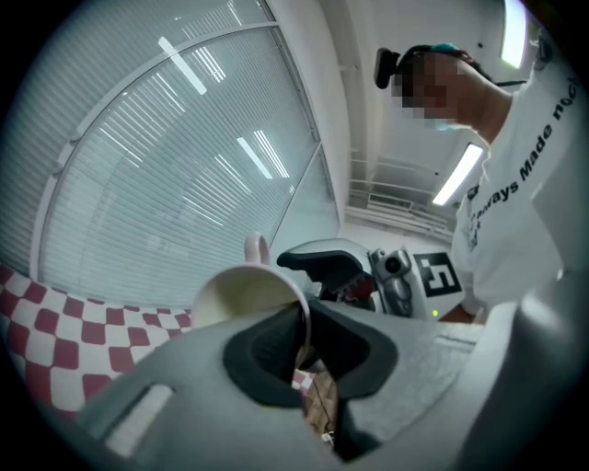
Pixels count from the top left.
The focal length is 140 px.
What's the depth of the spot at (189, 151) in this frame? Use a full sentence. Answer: The distance from the camera to the spot at (189, 151) is 401 mm.
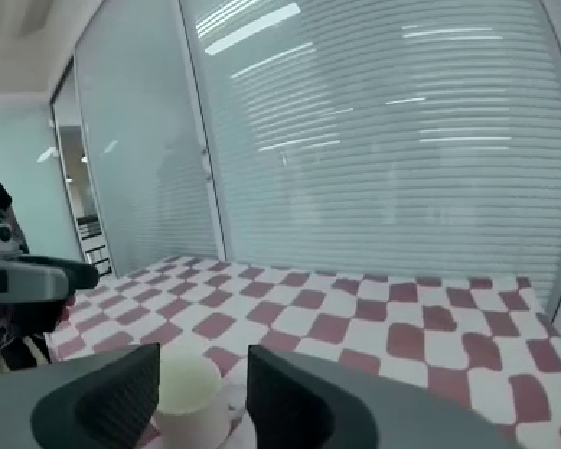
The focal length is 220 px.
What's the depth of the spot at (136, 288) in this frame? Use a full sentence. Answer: The distance from the camera to the spot at (136, 288) is 583 mm.
